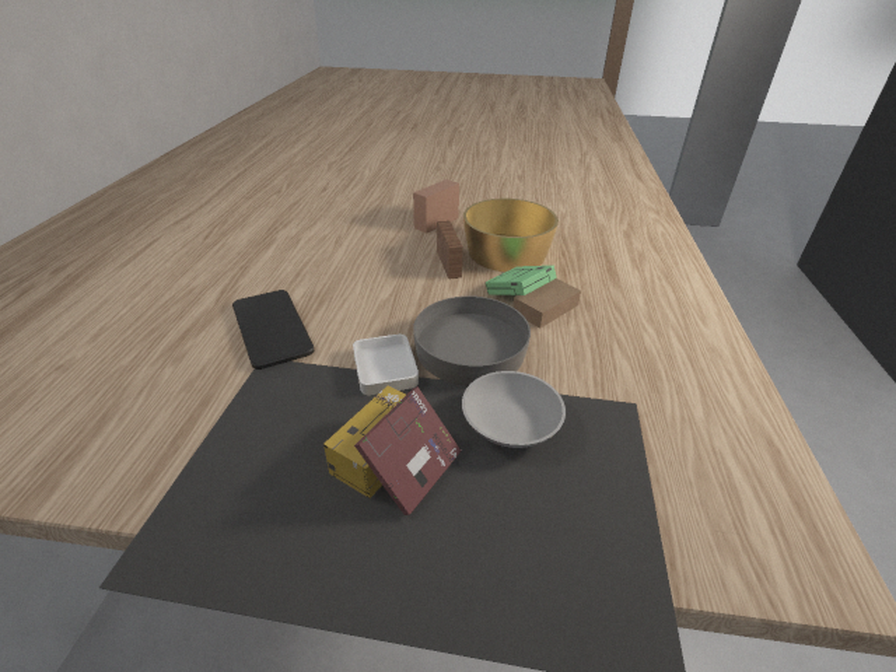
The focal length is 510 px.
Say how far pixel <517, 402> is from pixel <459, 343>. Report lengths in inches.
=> 4.4in
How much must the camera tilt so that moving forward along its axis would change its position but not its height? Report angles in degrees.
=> 37 degrees
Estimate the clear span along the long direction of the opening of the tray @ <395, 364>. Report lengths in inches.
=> 3.0in
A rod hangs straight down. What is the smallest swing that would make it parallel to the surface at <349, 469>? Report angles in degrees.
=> 0 degrees
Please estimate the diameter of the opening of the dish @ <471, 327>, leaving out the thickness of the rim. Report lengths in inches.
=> 5.3in
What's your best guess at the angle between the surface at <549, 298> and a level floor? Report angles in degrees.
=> 1 degree
